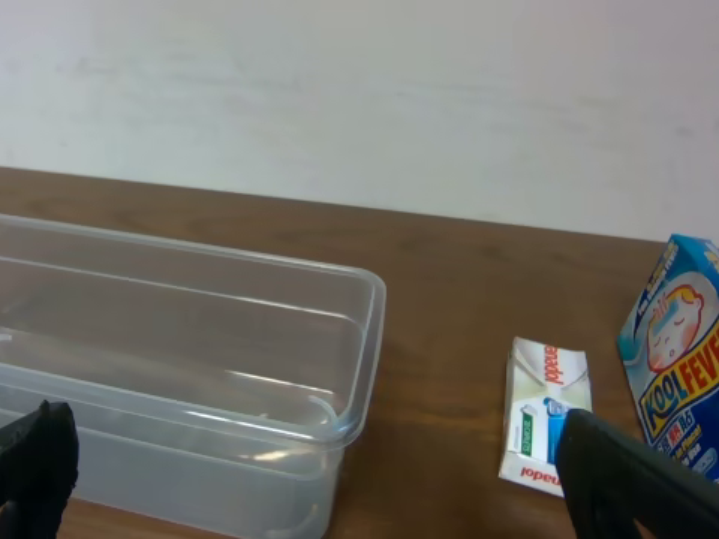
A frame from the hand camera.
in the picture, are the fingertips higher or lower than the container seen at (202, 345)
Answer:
lower
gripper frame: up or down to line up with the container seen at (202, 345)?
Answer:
down
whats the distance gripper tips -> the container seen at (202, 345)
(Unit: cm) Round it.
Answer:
27
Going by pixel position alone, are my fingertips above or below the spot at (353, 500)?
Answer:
above
